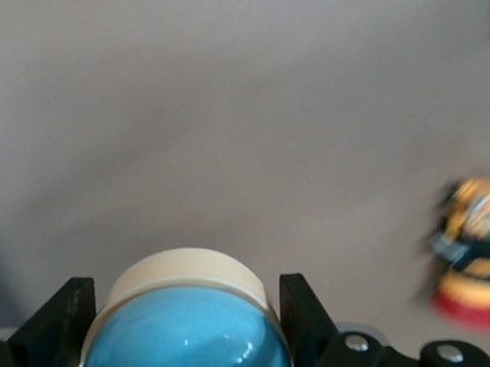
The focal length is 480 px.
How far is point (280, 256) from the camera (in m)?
0.283
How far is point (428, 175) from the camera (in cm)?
27.8
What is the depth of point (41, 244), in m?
0.275
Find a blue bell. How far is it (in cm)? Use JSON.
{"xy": [186, 351], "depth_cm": 11.7}
